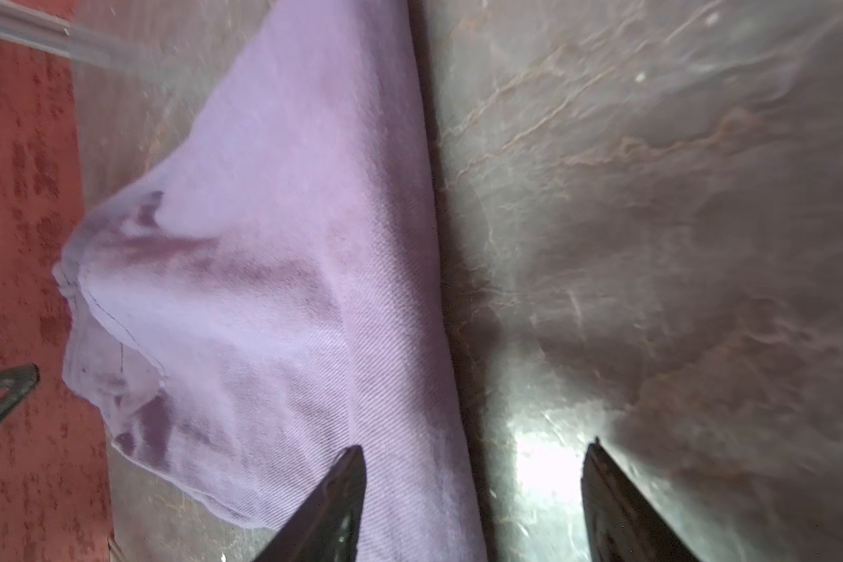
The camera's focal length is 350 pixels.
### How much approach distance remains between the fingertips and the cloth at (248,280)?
About 3.3 inches.

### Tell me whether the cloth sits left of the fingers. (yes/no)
yes

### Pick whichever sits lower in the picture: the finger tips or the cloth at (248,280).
In the picture, the finger tips appear lower than the cloth at (248,280).

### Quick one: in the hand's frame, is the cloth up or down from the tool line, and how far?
I'd say 0.4 inches up.

